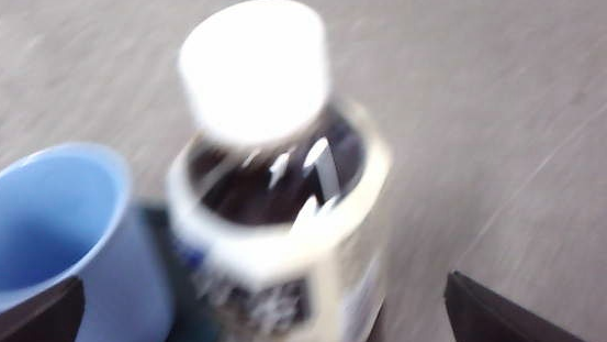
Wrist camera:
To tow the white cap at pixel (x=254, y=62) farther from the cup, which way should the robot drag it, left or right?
right

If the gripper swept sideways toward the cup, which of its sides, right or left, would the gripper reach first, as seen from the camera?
right

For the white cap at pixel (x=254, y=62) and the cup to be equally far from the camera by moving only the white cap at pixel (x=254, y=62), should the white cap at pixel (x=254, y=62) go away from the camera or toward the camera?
away from the camera

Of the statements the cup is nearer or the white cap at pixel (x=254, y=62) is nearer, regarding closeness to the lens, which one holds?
the white cap is nearer

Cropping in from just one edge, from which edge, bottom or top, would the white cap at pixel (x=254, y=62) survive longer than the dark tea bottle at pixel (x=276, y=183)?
bottom

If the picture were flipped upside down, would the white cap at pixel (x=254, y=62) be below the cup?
yes

